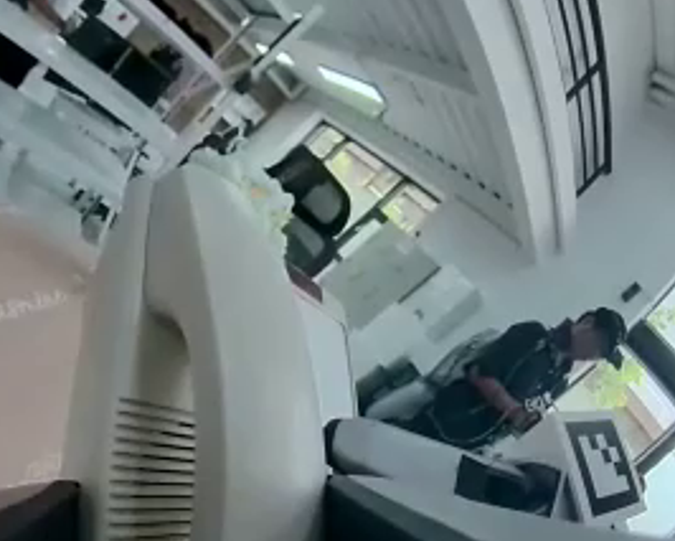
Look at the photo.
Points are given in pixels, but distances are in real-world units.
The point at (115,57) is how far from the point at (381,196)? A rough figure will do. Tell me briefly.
Roughly 373 cm.
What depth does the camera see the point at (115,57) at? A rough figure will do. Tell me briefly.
Somewhere near 185 cm.
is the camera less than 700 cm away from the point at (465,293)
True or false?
true
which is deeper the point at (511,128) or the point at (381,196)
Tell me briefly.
Looks like the point at (381,196).
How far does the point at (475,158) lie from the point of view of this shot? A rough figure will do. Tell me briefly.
Roughly 399 cm.
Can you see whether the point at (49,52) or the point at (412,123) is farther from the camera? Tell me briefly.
The point at (412,123) lies farther out.
